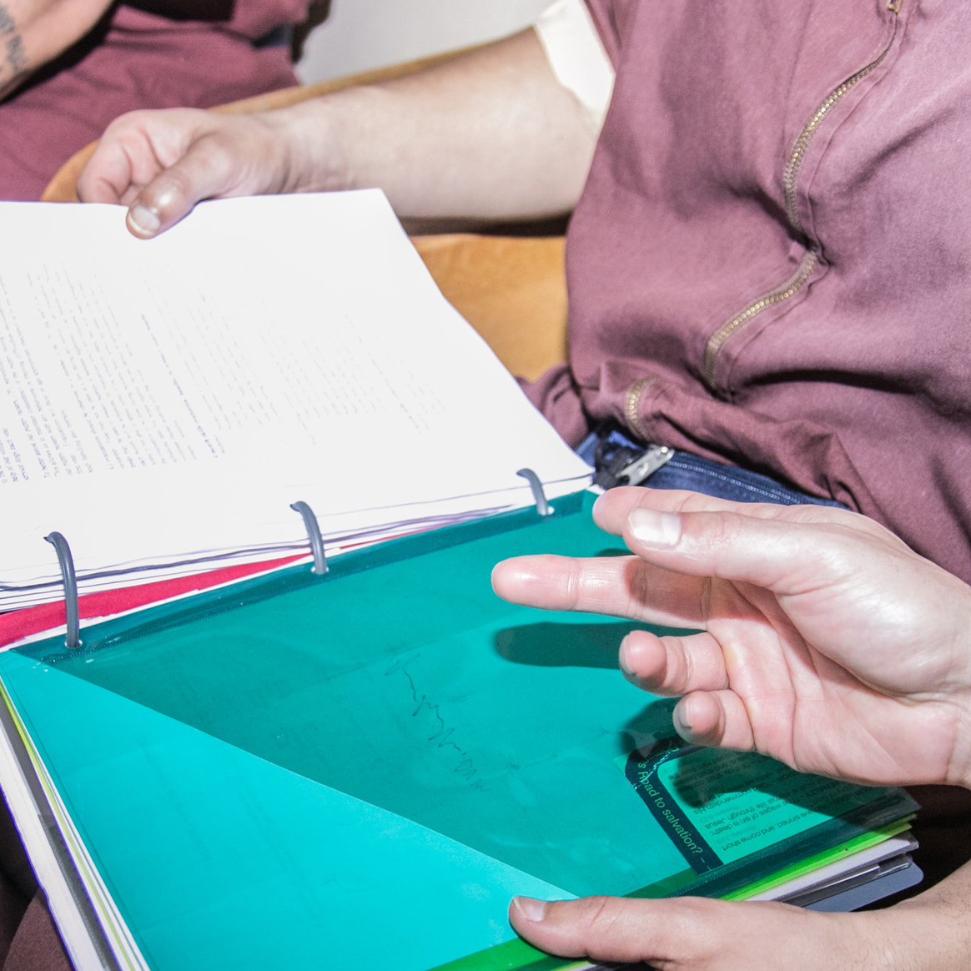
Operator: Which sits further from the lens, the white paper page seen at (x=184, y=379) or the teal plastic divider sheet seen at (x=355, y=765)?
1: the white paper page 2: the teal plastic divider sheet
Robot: 1
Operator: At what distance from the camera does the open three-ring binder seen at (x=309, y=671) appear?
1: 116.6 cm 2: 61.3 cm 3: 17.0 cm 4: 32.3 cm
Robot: 2
